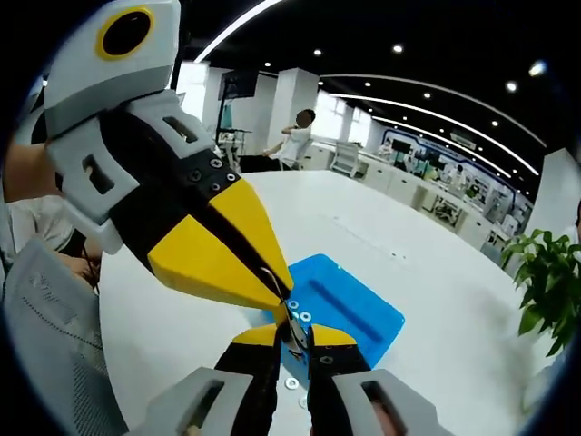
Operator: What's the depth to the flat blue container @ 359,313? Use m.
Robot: Around 0.252 m.
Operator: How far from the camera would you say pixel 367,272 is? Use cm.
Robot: Maybe 36.2 cm.
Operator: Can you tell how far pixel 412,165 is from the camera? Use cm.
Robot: 401.9 cm, roughly.
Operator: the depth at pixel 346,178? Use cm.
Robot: Approximately 104.6 cm.
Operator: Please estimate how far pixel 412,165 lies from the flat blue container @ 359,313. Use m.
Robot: Around 5.109 m, point to point.
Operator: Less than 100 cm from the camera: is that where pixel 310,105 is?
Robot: No
